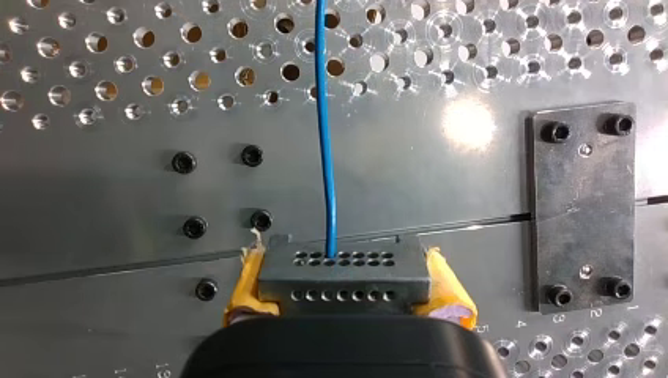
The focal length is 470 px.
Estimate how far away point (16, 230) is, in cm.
21.5
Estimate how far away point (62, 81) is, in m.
0.204
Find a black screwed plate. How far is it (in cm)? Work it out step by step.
Pixel: (580, 207)
Endpoints: (579, 106), (586, 306)
Apparent size = sqrt((586 - 579)^2 + (306 - 106)^2) = 200 px
True size: about 9.9 cm
Distance from the camera = focal length * true size / apparent size = 470 * 9.9 / 200 = 23.3 cm
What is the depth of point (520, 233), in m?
0.234
